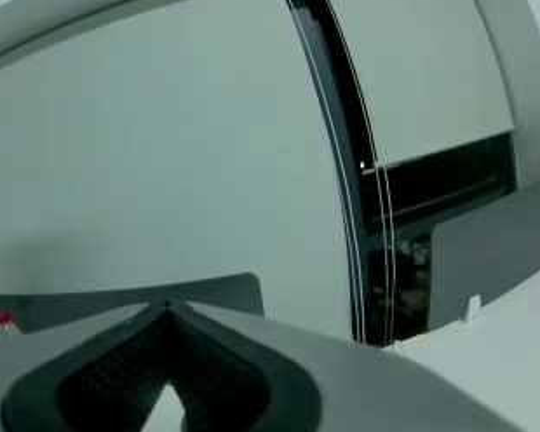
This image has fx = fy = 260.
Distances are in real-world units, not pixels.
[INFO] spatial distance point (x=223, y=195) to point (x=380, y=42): 64.1 cm
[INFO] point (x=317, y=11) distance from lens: 67.7 cm
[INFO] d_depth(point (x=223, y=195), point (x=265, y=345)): 55.1 cm
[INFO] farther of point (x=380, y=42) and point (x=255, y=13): point (x=380, y=42)
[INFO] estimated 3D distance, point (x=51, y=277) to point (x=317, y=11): 111.8 cm
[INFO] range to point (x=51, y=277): 57.2 cm
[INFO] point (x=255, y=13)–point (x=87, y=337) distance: 76.1 cm
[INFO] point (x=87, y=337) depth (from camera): 6.7 cm
